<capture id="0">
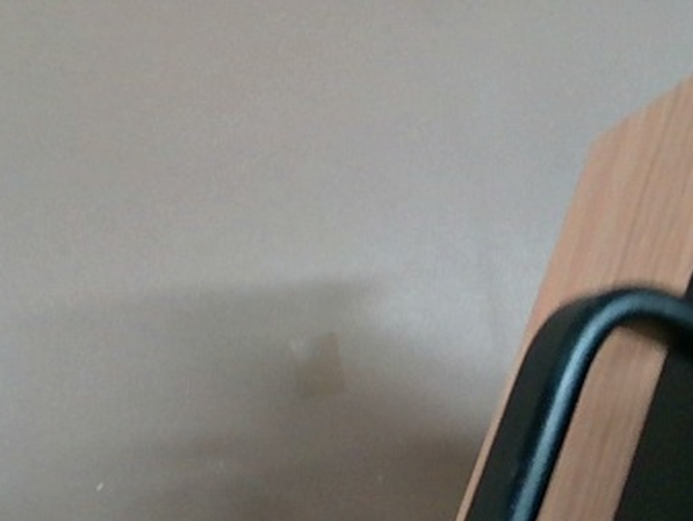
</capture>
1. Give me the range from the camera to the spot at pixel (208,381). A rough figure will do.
That's 37 cm.
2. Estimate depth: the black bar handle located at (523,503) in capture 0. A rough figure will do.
About 12 cm.
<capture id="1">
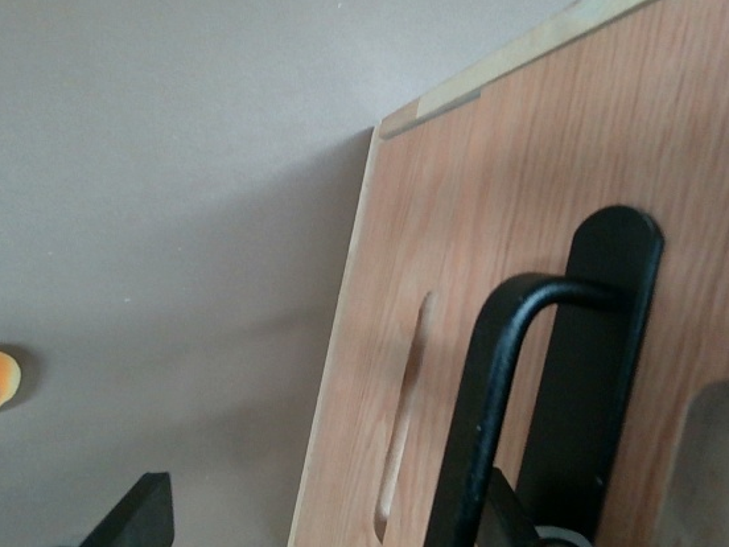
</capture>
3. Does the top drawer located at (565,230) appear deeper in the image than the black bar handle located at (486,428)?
yes
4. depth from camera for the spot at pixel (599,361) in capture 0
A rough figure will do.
The camera is 19 cm from the spot at pixel (599,361) in capture 0.
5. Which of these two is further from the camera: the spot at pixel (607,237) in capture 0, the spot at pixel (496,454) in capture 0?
I think the spot at pixel (607,237) in capture 0.
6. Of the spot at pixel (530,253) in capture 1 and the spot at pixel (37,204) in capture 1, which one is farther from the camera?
The spot at pixel (37,204) in capture 1 lies farther out.
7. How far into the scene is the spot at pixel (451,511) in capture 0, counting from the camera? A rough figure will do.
39 cm from the camera.
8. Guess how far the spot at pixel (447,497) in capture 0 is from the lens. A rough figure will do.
39 cm or so.
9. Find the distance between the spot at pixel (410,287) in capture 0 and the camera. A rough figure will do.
Estimated at 41 cm.
